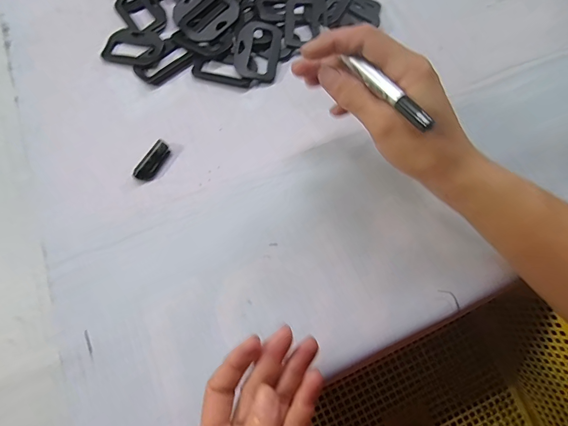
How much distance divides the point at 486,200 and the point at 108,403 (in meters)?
0.29

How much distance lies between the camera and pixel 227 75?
14.16 inches

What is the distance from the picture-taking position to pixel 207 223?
1.025 ft

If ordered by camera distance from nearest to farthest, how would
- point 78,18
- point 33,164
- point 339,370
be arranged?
1. point 339,370
2. point 33,164
3. point 78,18

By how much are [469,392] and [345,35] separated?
1.244ft

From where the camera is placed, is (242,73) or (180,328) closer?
(180,328)

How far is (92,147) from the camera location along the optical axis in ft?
1.11

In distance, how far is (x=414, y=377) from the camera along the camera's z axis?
397mm

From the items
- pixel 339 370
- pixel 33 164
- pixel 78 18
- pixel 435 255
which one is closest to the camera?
pixel 339 370

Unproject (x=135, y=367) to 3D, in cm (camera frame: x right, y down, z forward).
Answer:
(-10.8, 11.2, 27.3)

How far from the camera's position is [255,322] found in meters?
0.28

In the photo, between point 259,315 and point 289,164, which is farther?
point 289,164

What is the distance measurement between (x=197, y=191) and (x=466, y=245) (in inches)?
8.81

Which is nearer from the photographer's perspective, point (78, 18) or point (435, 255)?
point (435, 255)

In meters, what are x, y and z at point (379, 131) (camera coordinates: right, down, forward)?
(0.061, -0.052, 0.241)

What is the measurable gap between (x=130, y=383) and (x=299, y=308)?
0.13 metres

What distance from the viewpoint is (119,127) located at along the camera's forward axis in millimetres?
347

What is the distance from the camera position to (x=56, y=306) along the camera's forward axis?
28.8cm

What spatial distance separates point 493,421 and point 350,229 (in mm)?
282

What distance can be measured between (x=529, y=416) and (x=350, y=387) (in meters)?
0.20

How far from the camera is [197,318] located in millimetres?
282

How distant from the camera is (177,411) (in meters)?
0.26

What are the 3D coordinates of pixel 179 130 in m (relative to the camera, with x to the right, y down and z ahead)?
(-0.096, -0.076, 0.346)
